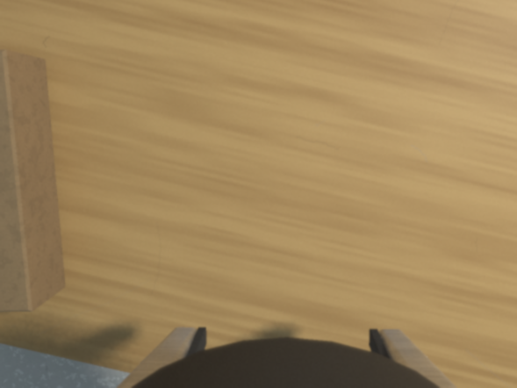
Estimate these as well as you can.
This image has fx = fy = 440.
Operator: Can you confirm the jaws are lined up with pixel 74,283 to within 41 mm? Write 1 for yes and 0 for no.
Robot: 0
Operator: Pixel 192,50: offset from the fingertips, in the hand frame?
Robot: 32 mm left, 83 mm up and 36 mm forward from the fingertips.
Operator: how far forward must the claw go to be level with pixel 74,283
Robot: About 36 mm, forward only.
